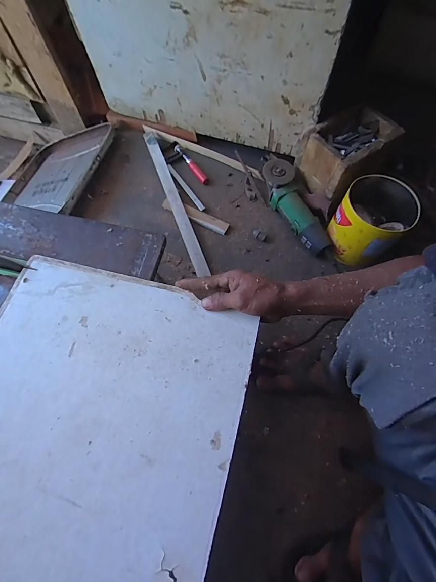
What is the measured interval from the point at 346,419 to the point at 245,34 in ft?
2.633

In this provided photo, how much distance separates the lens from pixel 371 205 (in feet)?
2.342

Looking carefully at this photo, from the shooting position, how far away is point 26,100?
905 mm

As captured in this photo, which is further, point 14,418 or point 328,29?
point 328,29

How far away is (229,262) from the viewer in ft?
2.479

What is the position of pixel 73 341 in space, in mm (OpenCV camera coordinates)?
(-205, 71, 427)

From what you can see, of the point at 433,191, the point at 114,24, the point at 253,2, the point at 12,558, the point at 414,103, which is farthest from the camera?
the point at 414,103

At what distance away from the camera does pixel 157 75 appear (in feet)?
2.444

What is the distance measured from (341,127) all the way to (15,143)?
108.7cm

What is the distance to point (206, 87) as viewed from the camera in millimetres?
725

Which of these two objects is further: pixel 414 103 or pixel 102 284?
pixel 414 103

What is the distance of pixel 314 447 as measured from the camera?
59.7 centimetres

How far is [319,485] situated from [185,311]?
0.428 m

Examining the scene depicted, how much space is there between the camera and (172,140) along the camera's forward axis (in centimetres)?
88.5

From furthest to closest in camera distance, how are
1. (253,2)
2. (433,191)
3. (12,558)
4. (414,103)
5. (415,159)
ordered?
(414,103) → (415,159) → (433,191) → (253,2) → (12,558)

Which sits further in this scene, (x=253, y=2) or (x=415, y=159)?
(x=415, y=159)

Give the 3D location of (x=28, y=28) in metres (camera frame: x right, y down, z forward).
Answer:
(-0.451, -0.623, 0.714)

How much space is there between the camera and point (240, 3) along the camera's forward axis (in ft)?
1.829

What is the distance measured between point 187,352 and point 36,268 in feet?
0.893

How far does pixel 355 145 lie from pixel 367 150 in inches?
2.27

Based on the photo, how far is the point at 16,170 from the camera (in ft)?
3.263

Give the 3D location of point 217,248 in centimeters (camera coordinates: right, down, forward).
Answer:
(-0.2, -10.8, 77.1)

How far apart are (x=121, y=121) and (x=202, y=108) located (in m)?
0.277
